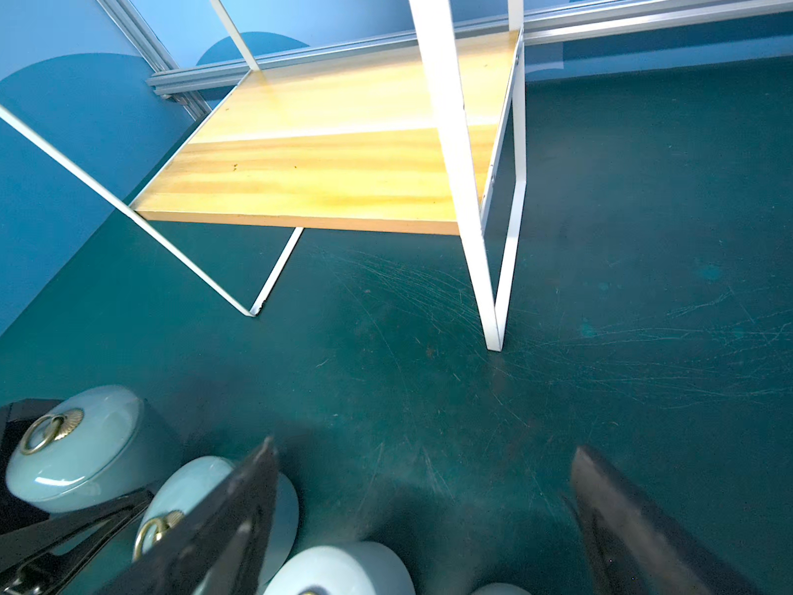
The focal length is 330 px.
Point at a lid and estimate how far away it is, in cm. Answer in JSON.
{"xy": [49, 472], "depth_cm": 22.2}
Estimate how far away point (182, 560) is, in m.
0.06
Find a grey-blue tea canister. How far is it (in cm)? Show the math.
Position in the image: (102, 447)
Edge pixels: (68, 399), (107, 500)
Apparent size = sqrt((107 - 68)^2 + (500 - 399)^2) = 108 px
Physical size ≈ 7.5 cm
Distance from the camera = focal length * physical size / apparent size = 330 * 7.5 / 108 = 22.9 cm
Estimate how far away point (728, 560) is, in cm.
20.6
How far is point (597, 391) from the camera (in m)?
0.27
